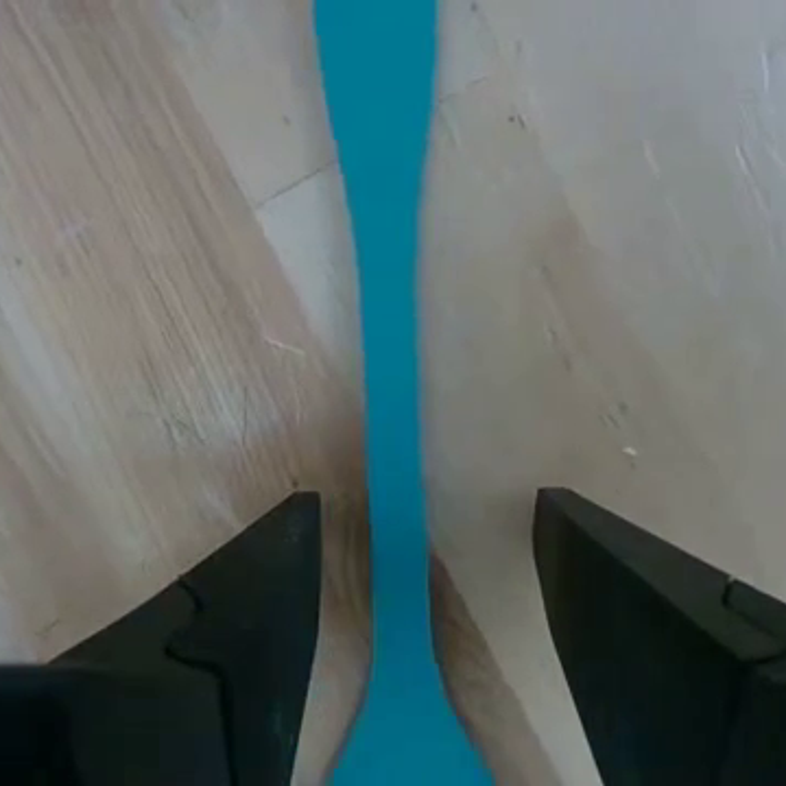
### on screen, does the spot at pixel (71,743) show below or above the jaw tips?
Below

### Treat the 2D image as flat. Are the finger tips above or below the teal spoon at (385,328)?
Below

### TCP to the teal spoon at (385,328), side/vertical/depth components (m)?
Left 0.008 m / up 0.028 m / forward 0.012 m

